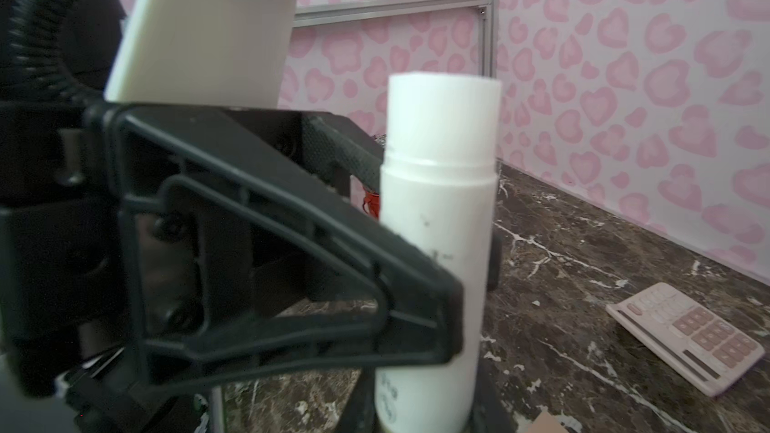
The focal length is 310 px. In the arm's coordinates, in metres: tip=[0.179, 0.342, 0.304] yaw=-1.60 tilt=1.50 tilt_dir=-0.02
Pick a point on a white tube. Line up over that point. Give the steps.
White tube: pixel (439, 179)
Where the gripper would land: (416, 349)
Offset right in the image ≈ 0.010 m
Offset up in the image ≈ -0.008 m, ignoring height (the point only appears above the landing spot because of the viewpoint)
Image right, in the arm's axes = (cos(yaw), sin(yaw)) = (cos(-1.60), sin(-1.60)) = (-0.029, -1.000)
Image up, in the arm's axes = (-sin(yaw), cos(yaw)) = (1.000, -0.029)
Move = offset right × image right + offset up × image up = 0.010 × (-0.029, -1.000) + (-0.008) × (1.000, -0.029) = (-0.008, -0.010) m
Goal = tip + move = (0.179, 0.342) + (-0.008, -0.010) = (0.171, 0.332) m
Length of the move = √((-0.008)² + (-0.010)²) = 0.013 m
Lined up before the move (within 0.02 m)? 0.013 < 0.02, so yes
